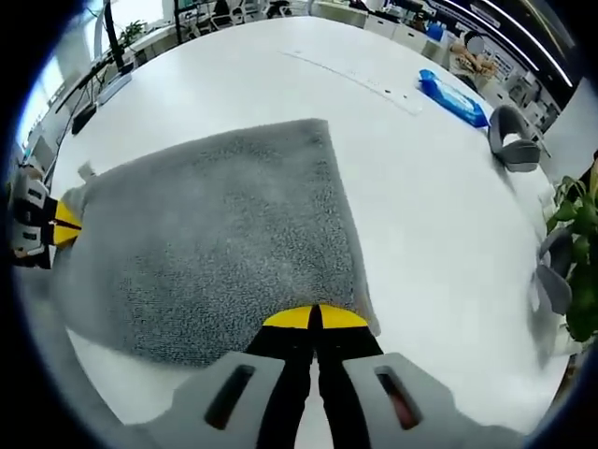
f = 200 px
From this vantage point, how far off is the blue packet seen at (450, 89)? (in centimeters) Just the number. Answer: 28.5
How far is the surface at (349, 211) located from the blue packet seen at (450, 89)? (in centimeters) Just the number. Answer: 42.3
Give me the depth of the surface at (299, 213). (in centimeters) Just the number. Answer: 14.0
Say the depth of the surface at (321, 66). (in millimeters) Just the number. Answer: 269
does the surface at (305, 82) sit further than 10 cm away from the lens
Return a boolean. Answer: true
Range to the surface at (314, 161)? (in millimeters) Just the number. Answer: 161
